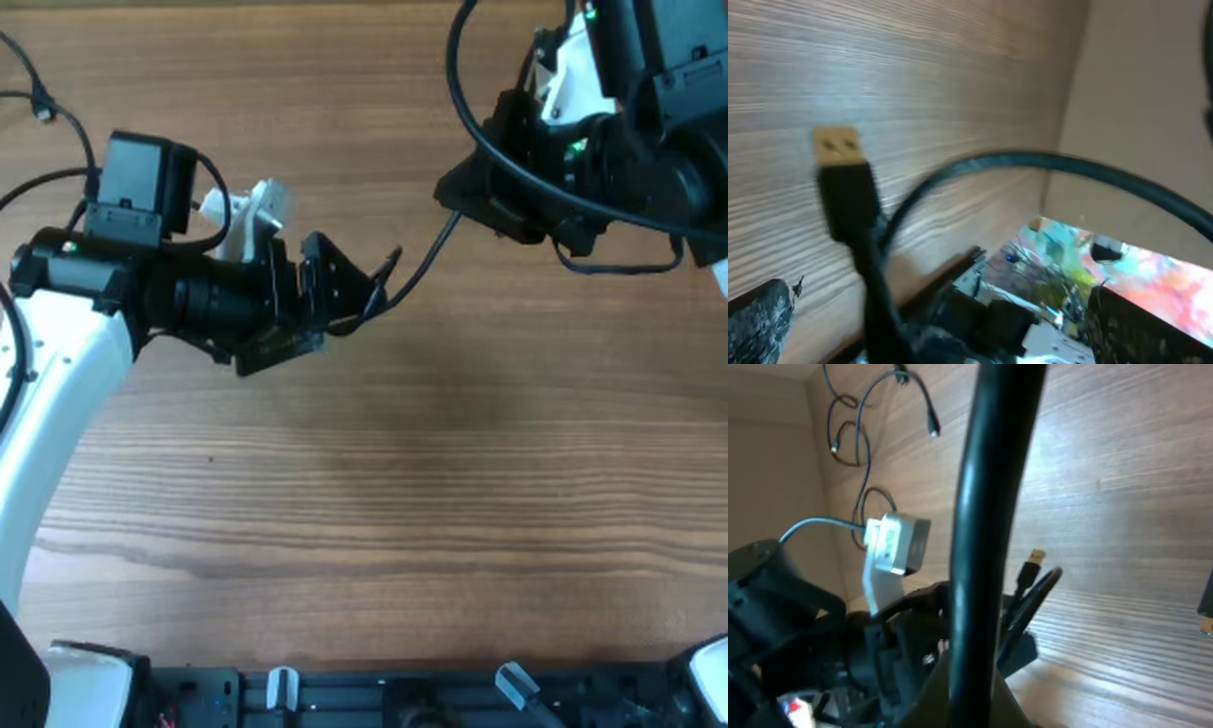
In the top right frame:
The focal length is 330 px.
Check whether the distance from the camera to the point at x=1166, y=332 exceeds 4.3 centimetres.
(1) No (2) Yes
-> (2) Yes
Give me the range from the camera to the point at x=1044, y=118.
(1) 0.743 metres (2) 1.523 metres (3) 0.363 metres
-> (1) 0.743 metres
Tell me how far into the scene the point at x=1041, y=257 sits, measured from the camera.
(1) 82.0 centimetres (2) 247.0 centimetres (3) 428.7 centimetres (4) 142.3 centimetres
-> (2) 247.0 centimetres
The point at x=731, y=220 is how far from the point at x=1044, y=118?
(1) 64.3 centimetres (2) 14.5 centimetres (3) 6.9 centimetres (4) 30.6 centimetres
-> (1) 64.3 centimetres
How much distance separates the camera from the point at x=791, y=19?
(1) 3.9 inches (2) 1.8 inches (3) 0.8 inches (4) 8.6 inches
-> (4) 8.6 inches
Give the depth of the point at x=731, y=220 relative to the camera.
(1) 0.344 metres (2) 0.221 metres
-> (2) 0.221 metres
